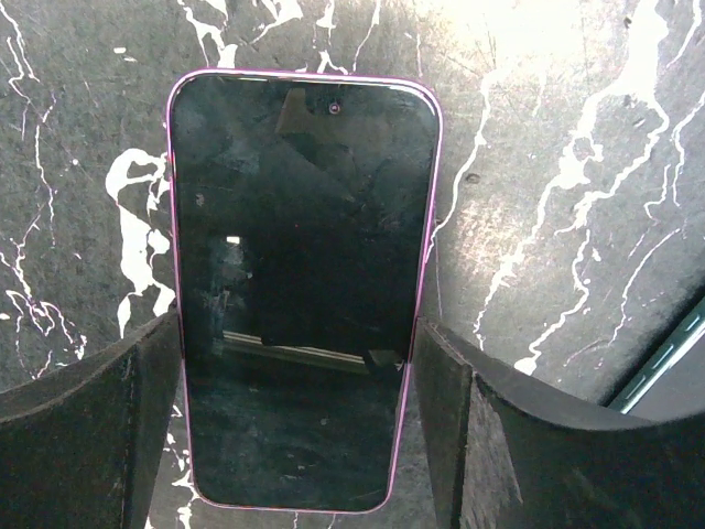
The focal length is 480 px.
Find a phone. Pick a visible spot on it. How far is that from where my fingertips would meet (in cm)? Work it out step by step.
Where the fingertips would meet: at (297, 326), depth ≈ 14.9 cm
Phone: at (303, 151), depth ≈ 12.5 cm
Ahead = object depth - fingertip depth = 12.5 - 14.9 = -2.4 cm
Right of the fingertips ≈ 0.3 cm
Down from the fingertips ≈ -4.8 cm
Total distance = √(ahead² + right² + down²) = √((-2.4)² + 0.3² + (-4.8)²) = 5.4 cm
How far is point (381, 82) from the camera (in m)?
0.119
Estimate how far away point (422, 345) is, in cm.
13.4
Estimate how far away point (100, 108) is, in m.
0.145
